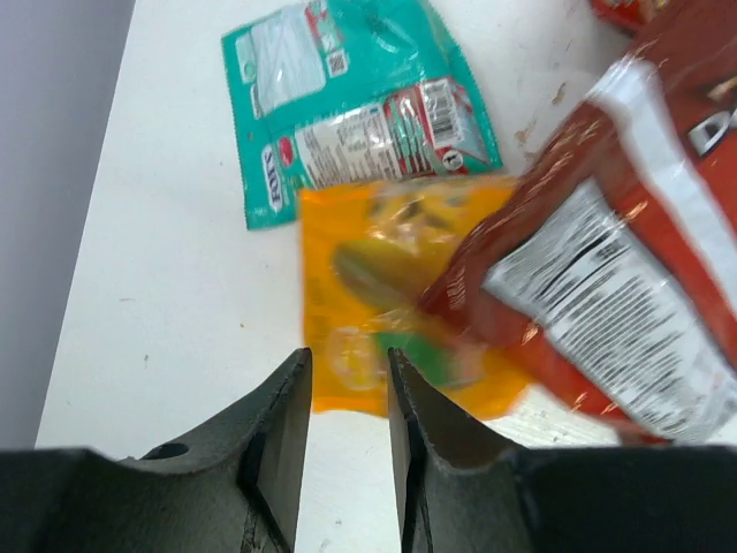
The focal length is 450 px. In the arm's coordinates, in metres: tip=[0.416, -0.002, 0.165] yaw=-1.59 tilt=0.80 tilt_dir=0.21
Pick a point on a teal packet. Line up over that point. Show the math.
Teal packet: at (346, 104)
Spot straight below the gripper: (413, 300)
Gap right in the picture ≈ -0.037 m
Gap up in the picture ≈ 0.119 m
Picture right, in the arm's axes = (cos(yaw), sin(yaw)) = (cos(-1.59), sin(-1.59)) = (-0.019, -1.000)
Picture up, in the arm's axes = (-sin(yaw), cos(yaw)) = (1.000, -0.019)
Move = gap right × picture right + gap up × picture up = -0.037 × (-0.019, -1.000) + 0.119 × (1.000, -0.019) = (0.120, 0.035) m
New position = tip + move = (0.416, -0.002) + (0.120, 0.035) = (0.536, 0.033) m
Length of the move = √(0.120² + 0.035²) = 0.125 m
Lined up before moving (within 0.02 m)? 0.125 ≥ 0.02, so no
